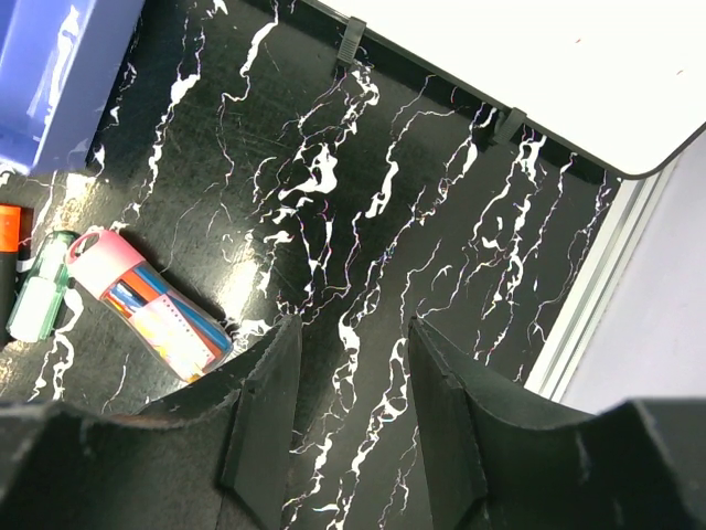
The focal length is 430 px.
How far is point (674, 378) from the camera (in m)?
0.374
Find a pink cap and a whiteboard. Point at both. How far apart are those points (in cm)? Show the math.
Pink cap: pixel (104, 262), depth: about 30.0 cm
Whiteboard: pixel (609, 74), depth: about 32.7 cm
Offset across the image: about 39.7 cm
Depth offset = 32.7 - 30.0 = 2.7 cm
Total distance = sqrt(offset across the image^2 + depth offset^2) = sqrt(39.7^2 + 2.7^2) = 39.8 cm
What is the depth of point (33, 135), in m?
0.302
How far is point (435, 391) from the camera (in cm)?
9.9
